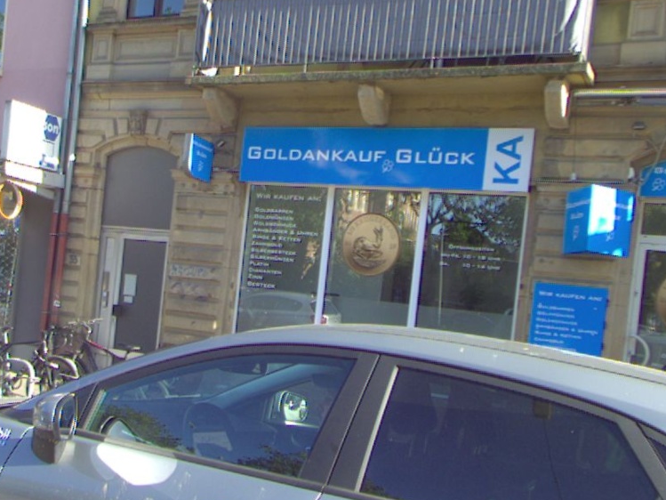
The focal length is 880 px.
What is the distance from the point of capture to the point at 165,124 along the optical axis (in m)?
12.4

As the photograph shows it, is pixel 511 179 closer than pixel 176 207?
Yes

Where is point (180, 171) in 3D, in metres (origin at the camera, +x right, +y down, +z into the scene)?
(-2.17, -1.08, 12.33)

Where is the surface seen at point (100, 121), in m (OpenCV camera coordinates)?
(-3.44, -1.85, 12.78)

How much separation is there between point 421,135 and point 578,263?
2.32 metres

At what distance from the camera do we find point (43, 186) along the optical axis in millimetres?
12800

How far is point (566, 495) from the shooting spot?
342cm

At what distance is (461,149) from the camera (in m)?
10.9

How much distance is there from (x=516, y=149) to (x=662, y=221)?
460 centimetres

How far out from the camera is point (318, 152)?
37.8 feet

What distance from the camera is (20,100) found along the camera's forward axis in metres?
13.5

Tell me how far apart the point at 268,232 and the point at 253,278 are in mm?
2170

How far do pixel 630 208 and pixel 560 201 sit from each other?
0.75m

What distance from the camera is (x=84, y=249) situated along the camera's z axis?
1282 centimetres

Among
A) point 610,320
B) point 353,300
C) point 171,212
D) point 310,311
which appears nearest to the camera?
point 610,320

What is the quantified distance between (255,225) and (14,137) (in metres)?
3.59

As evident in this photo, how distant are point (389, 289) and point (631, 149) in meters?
4.35

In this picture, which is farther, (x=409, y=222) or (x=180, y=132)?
(x=409, y=222)

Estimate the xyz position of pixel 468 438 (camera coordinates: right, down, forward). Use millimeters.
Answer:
(363, 505, 2511)

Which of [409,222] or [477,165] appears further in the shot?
[409,222]

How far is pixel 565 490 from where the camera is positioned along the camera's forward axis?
337 cm

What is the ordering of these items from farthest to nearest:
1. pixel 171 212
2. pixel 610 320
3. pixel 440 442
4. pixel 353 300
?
pixel 353 300, pixel 171 212, pixel 610 320, pixel 440 442

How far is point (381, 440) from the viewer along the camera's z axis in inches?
107
